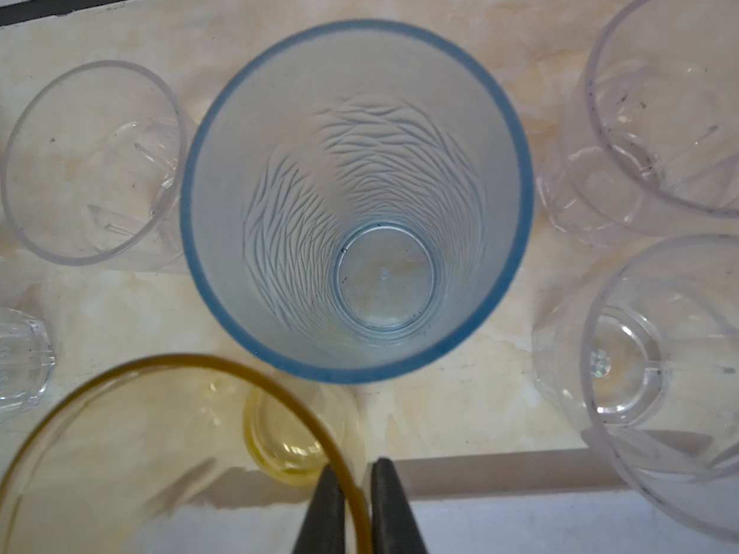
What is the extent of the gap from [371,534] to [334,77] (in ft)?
0.337

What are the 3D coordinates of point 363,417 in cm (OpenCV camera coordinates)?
(-0.4, 7.0, 21.9)

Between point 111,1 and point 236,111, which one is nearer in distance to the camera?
point 236,111

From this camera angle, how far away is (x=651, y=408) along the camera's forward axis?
8.09 inches

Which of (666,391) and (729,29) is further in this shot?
(666,391)

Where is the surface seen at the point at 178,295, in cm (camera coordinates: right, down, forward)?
(-11.6, 1.0, 24.0)

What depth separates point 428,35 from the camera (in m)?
0.096

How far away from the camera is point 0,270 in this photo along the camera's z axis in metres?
0.256

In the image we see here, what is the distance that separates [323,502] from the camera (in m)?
0.080

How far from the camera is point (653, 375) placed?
20.7 centimetres

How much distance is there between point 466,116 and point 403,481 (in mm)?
176

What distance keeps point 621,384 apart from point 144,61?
1.139 feet

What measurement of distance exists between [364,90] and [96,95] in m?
0.138

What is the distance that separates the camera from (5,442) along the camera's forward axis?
0.787ft

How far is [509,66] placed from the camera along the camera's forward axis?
237mm

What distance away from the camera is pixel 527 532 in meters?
0.201

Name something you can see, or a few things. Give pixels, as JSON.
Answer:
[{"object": "blue tumbler", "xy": [360, 194]}]

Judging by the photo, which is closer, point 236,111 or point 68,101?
point 236,111
